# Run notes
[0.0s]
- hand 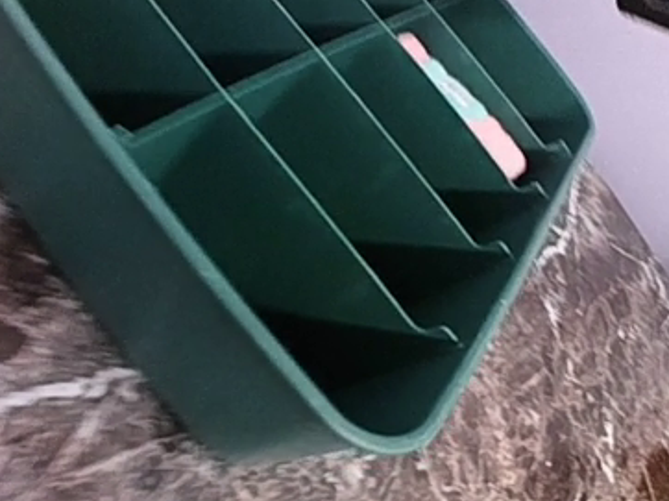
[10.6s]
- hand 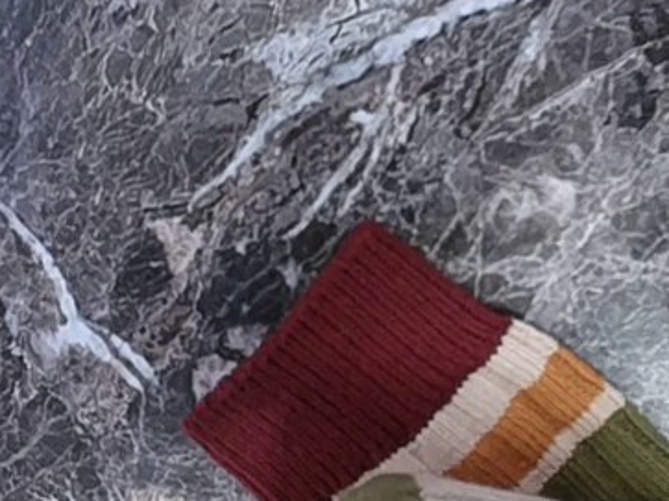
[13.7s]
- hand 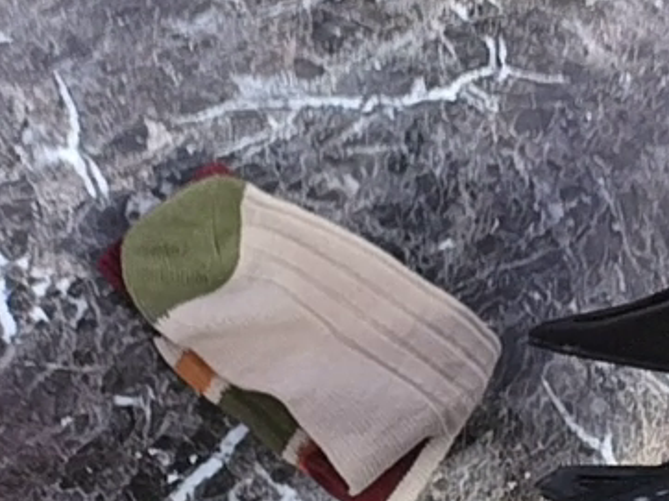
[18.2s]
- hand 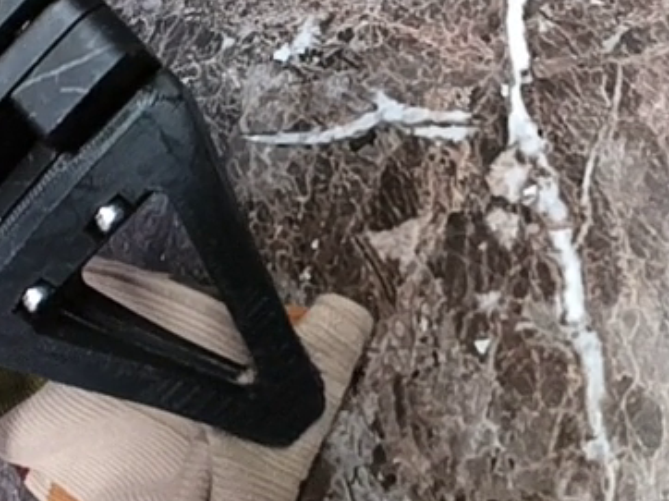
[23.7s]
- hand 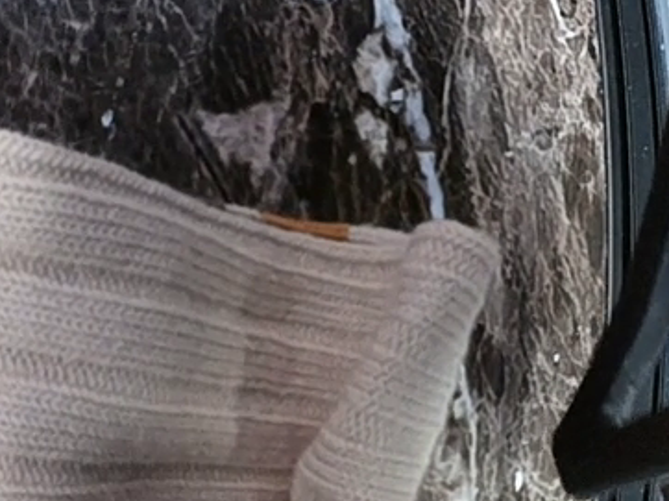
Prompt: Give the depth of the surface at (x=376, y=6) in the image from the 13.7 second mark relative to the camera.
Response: It's 34.2 cm away.

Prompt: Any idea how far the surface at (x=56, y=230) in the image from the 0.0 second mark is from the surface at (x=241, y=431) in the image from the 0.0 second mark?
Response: Just about 8.8 cm.

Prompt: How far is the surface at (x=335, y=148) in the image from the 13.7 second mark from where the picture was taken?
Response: Estimated at 29.6 cm.

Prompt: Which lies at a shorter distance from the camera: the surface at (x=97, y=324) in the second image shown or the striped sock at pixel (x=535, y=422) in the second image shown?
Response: the striped sock at pixel (x=535, y=422) in the second image shown

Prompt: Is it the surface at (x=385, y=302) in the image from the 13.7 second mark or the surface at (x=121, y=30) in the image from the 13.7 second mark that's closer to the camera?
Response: The surface at (x=385, y=302) in the image from the 13.7 second mark sits closer.

